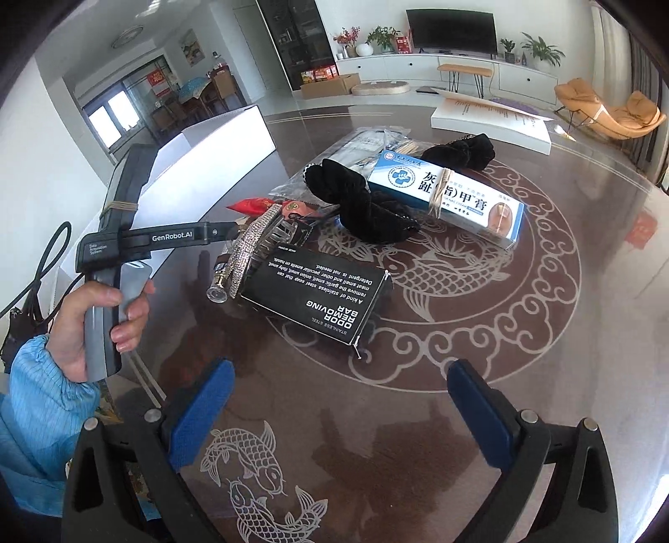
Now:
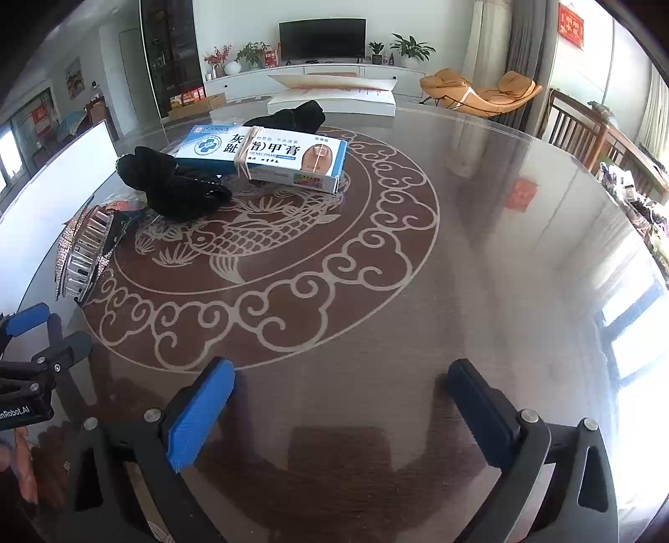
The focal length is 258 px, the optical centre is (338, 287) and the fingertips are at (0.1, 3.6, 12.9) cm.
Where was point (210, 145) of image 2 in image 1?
[404, 178]
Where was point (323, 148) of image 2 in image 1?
[506, 209]
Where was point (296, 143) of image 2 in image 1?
[483, 197]
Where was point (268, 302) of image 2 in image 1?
[451, 344]
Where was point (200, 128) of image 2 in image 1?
[391, 154]
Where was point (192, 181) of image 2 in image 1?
[391, 215]
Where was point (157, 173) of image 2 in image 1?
[356, 200]
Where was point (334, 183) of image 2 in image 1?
[510, 244]
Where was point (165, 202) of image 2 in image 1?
[359, 225]
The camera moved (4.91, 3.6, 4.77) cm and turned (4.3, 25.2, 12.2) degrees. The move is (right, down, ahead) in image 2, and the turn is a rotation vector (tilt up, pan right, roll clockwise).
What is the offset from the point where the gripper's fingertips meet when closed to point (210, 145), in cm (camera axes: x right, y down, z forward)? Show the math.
Same point in image 1: (404, 178)
Lens distortion: too large to triangulate
Depth ≈ 17.0 cm
Right of the camera ≈ -10.6 cm
Down from the camera ≈ -11.7 cm
Offset = (right, down, depth) - fingertips = (-10.6, -11.7, 17.0) - (0.1, 3.6, 12.9) = (-10.7, -15.3, 4.1) cm
Would closing now pinch that exact spot? no
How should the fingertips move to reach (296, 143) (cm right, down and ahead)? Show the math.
Same point in image 1: (483, 197)
Lens distortion: noticeable, but triangulation still works here
Corrected for the turn = (483, 197) rotated by (-4.3, -25.2, -12.2) degrees = (339, 214)
Shift in y = 214 - 143 = 71 px
Pixels from centre = 214 - 287 = -73 px
Depth = (focal length · move down - pixels from centre · move ahead) / shift = (258 · 3.6 - (-73) · 4.77) / 71 = (928.8 - (-348.21)) / 71 = 1277.01 / 71 = 18.0 cm
Right of the camera ≈ -3.4 cm
Down from the camera ≈ -11.4 cm
Offset = (right, down, depth) - fingertips = (-3.4, -11.4, 18.0) - (0.1, 3.6, 12.9) = (-3.5, -15.0, 5.1) cm
Would closing now pinch that exact spot? no
